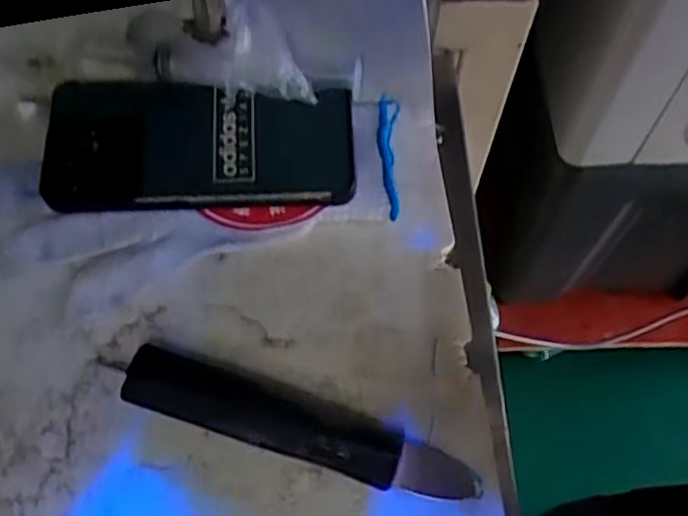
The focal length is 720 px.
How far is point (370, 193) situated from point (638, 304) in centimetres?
79.6

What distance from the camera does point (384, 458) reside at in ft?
1.06

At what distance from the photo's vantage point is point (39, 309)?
1.184 ft

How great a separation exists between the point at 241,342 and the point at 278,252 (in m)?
0.05

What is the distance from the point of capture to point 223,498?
1.072 feet

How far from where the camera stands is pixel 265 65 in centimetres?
38.0

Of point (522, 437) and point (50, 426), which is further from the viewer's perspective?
point (522, 437)

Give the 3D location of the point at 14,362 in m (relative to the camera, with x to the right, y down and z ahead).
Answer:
(-0.159, 0.050, 0.348)

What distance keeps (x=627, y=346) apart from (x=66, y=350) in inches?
33.65

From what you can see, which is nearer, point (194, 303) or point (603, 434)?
point (194, 303)

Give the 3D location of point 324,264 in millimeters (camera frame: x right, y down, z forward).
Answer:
(-10, 3, 383)

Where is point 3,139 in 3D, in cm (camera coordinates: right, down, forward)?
(-19.0, -6.6, 40.3)

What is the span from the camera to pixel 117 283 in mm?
368

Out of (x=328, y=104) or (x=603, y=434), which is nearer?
(x=328, y=104)

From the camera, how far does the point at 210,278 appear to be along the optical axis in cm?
37.2

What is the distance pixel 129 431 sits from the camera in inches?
13.12

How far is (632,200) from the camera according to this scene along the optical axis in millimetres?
807

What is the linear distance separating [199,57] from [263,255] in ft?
0.37

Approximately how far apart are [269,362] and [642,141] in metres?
0.51

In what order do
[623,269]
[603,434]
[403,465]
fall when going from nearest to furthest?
[403,465]
[623,269]
[603,434]

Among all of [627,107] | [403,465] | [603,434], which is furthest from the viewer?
[603,434]

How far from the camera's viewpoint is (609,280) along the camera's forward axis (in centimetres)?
101.5

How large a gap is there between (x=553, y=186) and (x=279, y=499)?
536mm
